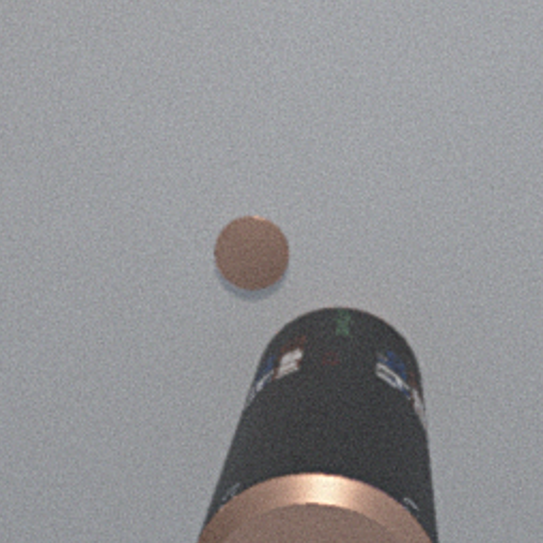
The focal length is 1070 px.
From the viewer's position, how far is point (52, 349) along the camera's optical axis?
0.351m

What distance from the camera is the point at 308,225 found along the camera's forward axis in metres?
0.333

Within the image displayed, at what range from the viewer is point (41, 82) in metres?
0.331

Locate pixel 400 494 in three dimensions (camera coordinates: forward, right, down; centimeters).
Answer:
(21.7, 2.7, 4.6)

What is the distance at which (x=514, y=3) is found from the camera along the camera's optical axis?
12.25 inches

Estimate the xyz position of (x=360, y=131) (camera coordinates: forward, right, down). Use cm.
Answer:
(32.4, 2.7, -4.2)

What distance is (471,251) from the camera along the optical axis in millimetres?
330

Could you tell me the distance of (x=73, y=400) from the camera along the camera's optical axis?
0.355 meters

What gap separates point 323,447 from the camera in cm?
22.5

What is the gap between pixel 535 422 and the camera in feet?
1.117
